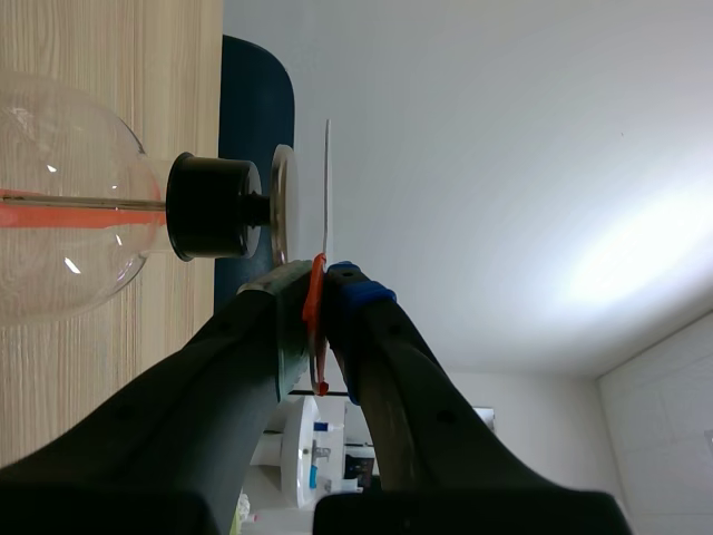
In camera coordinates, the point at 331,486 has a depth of 88.5 in.
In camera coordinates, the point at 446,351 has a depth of 89.5 in.
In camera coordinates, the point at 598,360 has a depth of 89.9 in.
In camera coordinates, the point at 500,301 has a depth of 71.5 in.
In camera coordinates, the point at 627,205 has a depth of 51.4 in.
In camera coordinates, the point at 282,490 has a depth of 81.9 in.
